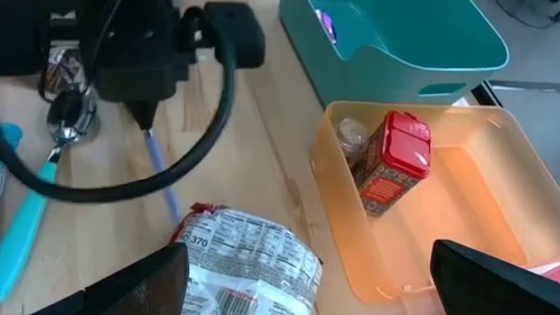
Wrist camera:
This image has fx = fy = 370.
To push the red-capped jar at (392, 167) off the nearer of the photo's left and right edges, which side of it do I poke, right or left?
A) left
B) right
A) left
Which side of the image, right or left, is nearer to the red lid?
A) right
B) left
A) right
